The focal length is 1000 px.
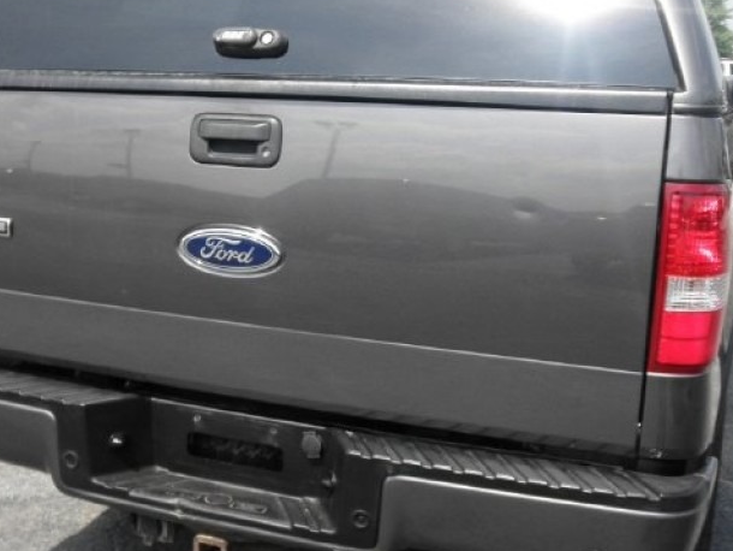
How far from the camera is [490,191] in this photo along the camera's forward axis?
226 cm

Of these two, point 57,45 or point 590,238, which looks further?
point 57,45

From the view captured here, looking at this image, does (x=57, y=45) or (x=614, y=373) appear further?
(x=57, y=45)

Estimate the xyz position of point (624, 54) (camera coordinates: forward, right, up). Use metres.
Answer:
(2.25, 0.57, 0.49)

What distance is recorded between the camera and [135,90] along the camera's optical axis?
2.55 metres

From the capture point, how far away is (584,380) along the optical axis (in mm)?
2276

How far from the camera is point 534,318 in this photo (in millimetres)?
2277

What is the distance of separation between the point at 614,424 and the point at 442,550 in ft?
1.61

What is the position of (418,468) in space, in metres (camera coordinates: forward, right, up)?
(2.33, 0.12, -0.45)

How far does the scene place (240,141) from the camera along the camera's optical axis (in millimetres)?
2445

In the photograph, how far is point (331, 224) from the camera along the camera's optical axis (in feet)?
7.78

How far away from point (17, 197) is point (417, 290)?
1146mm

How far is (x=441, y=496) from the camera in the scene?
2308mm

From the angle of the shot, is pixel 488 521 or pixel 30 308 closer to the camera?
pixel 488 521

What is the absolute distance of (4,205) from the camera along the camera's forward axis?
2.68 meters

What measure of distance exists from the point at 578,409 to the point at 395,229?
58cm

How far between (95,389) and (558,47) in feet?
4.96

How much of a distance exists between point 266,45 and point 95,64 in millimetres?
517

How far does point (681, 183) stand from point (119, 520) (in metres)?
2.46

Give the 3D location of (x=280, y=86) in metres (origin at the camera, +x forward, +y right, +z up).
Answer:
(2.42, -0.21, 0.46)

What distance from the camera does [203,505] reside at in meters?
2.52
